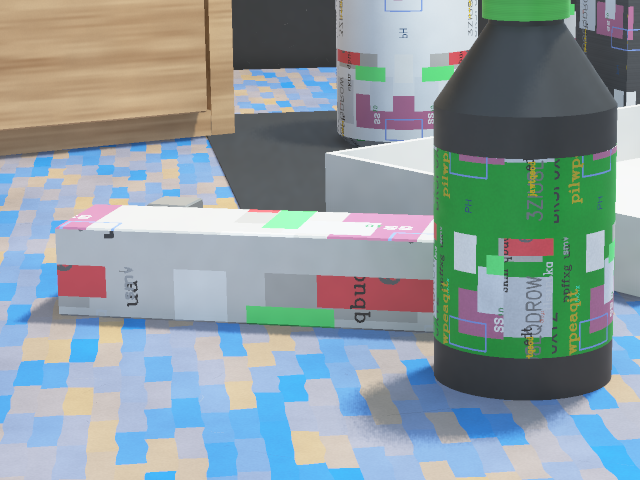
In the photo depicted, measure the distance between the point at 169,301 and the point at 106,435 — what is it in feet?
0.459

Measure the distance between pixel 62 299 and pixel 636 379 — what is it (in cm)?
23.7

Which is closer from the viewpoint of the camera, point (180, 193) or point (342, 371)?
point (342, 371)

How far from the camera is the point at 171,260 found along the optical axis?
0.719m

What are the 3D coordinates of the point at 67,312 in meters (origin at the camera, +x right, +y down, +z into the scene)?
(-0.102, 0.029, 0.735)

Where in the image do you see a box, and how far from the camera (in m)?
[248, 267], 0.713 m

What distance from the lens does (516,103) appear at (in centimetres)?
59.9

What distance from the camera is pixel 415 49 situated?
1.069 meters

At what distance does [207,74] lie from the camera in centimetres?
114.9

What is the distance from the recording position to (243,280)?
0.715m

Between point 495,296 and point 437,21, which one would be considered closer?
point 495,296

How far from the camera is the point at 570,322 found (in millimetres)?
615

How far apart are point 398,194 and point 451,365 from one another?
9.26 inches

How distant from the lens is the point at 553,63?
60.5cm

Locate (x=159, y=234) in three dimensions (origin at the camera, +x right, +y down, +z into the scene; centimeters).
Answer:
(-6.4, -0.2, 71.8)

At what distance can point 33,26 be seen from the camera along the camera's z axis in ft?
3.522

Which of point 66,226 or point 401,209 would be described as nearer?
point 66,226

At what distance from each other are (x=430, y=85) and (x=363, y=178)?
0.704 ft
